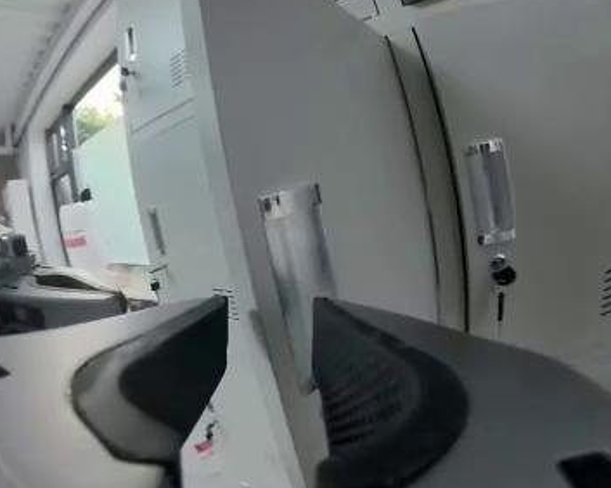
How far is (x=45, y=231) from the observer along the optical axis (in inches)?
101.16

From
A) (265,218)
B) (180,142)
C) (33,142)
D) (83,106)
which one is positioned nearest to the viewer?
(265,218)

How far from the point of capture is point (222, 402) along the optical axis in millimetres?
603

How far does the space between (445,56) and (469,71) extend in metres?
0.03

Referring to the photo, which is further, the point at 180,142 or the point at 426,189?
the point at 180,142

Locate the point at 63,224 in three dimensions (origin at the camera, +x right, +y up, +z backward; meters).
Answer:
(-1.543, 0.032, -1.280)

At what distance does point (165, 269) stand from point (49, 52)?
2651 millimetres

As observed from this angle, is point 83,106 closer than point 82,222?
No

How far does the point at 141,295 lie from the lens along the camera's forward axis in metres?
2.10

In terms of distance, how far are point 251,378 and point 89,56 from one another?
8.443ft

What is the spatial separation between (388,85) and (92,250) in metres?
1.85

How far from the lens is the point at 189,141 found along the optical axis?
1.333 feet

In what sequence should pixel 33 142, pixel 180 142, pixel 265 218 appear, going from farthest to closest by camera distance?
pixel 33 142 → pixel 180 142 → pixel 265 218

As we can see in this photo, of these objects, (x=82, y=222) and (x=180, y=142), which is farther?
(x=82, y=222)

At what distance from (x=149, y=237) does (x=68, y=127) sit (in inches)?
119.71

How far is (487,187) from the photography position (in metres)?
0.25

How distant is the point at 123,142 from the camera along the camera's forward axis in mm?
1655

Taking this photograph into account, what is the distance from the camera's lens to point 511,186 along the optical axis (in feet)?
0.80

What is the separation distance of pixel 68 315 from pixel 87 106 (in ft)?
9.93

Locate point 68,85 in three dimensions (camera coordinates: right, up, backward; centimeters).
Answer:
(-237.2, 144.3, -162.8)

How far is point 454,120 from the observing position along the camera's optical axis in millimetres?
245

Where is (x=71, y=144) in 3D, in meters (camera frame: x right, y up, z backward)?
(-2.644, 0.976, -2.104)

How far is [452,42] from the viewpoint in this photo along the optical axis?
0.21 metres
